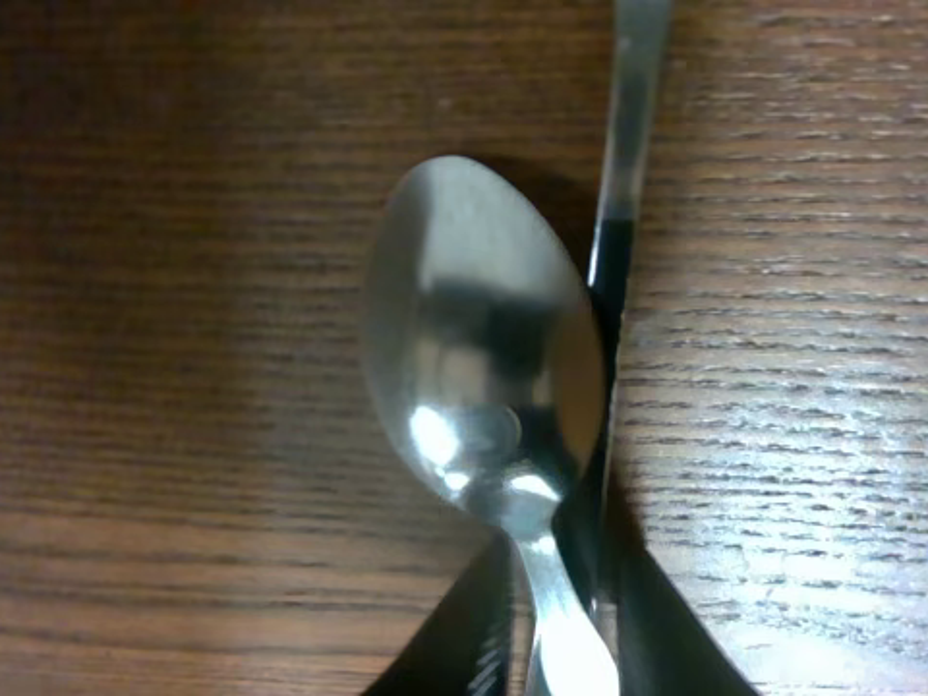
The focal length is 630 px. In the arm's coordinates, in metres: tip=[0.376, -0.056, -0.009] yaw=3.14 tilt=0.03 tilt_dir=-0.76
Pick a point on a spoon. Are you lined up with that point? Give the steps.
Spoon: at (478, 329)
Going straight down, the gripper lands at: (555, 576)
Offset right in the image ≈ -0.009 m
Offset up in the image ≈ 0.042 m
Image right, in the arm's axes = (cos(yaw), sin(yaw)) = (cos(3.14), sin(3.14)) = (-1.000, 0.002)
Image up, in the arm's axes = (-sin(yaw), cos(yaw)) = (-0.002, -1.000)
Move = offset right × image right + offset up × image up = -0.009 × (-1.000, 0.002) + 0.042 × (-0.002, -1.000) = (0.009, -0.042) m
New position = tip + move = (0.376, -0.056) + (0.009, -0.042) = (0.385, -0.098) m
Distance to move = √(0.009² + (-0.042)²) = 0.043 m
Lined up (within 0.02 m)? 0.043 ≥ 0.02, so no
